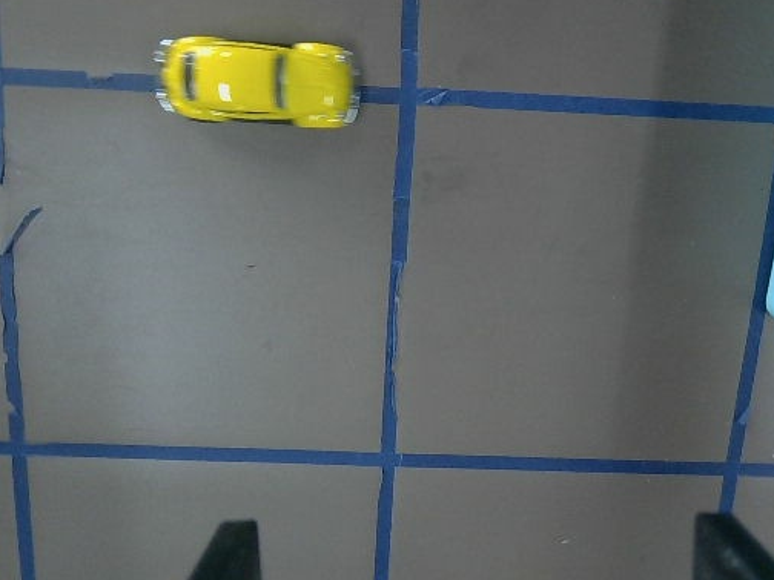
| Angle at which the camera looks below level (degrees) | 76 |
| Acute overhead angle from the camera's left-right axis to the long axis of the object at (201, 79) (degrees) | 2 |
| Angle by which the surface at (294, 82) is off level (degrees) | 15 |
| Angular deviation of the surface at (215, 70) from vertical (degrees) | 75 |
